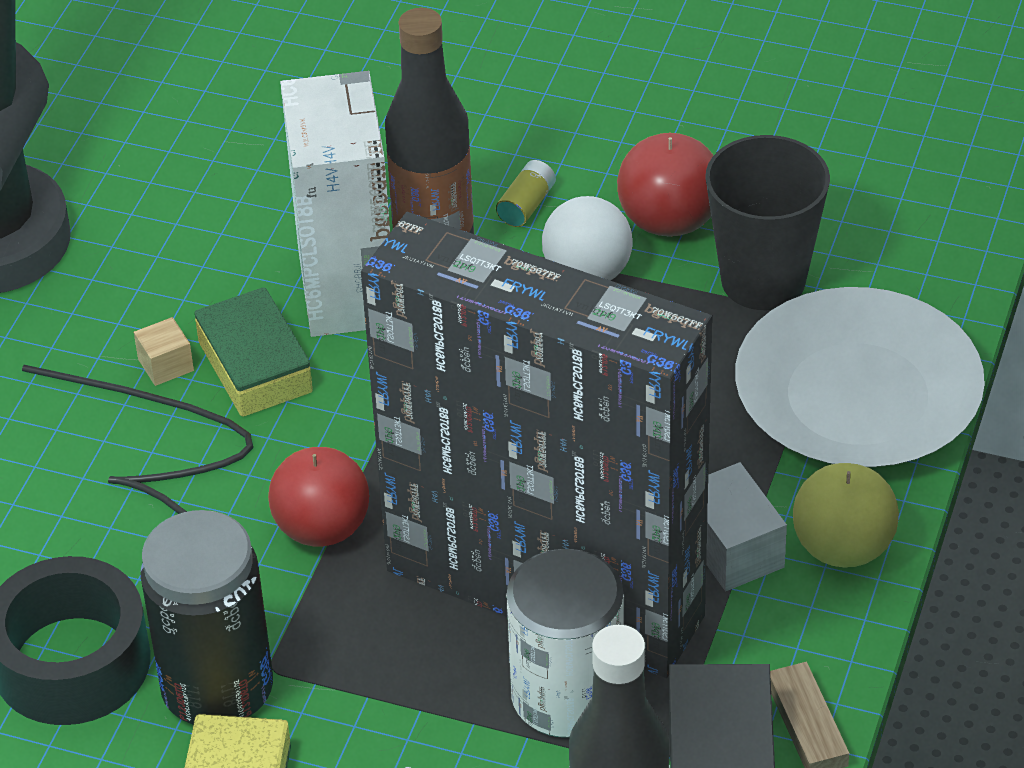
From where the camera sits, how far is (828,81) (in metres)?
2.508

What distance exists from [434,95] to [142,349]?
0.923 feet

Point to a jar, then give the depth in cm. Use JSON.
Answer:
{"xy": [206, 616], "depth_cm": 199.6}

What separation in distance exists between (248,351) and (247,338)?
13 millimetres

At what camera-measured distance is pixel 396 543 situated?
2.142 meters

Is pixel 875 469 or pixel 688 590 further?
pixel 875 469

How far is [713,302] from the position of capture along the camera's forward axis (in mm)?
2340

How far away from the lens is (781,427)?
2232 mm

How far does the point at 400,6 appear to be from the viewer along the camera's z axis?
2586 mm

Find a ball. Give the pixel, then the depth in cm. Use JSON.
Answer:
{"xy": [588, 237], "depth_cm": 230.7}

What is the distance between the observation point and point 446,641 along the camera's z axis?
6.979 feet

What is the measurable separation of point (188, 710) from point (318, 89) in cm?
46.9

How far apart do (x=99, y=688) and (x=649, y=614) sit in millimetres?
362

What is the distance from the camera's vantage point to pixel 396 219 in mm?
2328

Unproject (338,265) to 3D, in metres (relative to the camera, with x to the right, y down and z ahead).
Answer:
(-0.124, -0.085, 2.280)

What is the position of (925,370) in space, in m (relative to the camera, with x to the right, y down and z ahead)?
(0.296, -0.010, 2.279)

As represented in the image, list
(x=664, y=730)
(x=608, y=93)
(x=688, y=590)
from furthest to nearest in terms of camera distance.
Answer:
1. (x=608, y=93)
2. (x=688, y=590)
3. (x=664, y=730)

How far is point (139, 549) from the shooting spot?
2.193 metres

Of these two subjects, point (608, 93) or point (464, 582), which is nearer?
point (464, 582)
